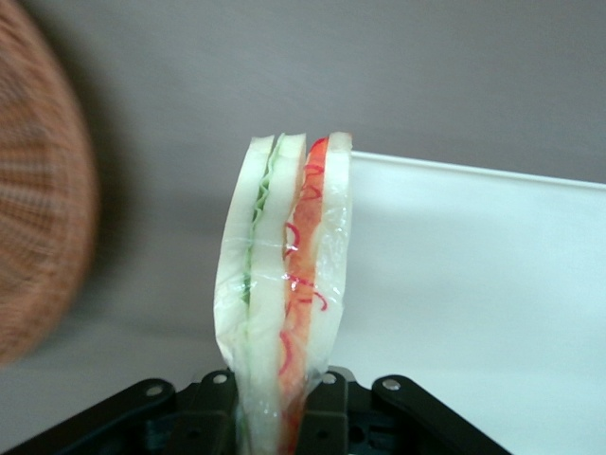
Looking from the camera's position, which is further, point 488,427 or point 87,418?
point 488,427

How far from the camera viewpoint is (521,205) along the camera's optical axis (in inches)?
10.87

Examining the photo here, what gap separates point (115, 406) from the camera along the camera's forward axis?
0.336ft

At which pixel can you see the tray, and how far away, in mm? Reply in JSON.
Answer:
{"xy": [472, 314], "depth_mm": 296}

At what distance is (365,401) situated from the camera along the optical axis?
11.2 cm

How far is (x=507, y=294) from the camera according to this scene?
0.292 meters

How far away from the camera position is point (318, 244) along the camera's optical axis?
0.134m

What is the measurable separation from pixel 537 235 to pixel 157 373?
1.066ft

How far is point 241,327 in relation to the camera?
12.2 centimetres

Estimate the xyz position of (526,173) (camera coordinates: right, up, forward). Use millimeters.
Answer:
(165, 44, 272)

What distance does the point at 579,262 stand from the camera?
0.287 m

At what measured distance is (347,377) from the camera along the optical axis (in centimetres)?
12.6

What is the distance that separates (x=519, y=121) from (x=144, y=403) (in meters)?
0.286

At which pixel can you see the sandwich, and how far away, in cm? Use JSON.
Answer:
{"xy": [284, 293], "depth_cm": 12.5}

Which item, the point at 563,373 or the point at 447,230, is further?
the point at 563,373

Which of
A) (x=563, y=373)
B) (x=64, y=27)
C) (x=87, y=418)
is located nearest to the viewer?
(x=87, y=418)

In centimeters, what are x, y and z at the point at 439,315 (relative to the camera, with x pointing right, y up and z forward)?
(10.8, -6.7, 29.6)

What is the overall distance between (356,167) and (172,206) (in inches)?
5.49

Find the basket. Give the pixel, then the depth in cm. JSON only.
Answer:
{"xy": [37, 218], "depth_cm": 26.7}

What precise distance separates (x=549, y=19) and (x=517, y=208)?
129 millimetres
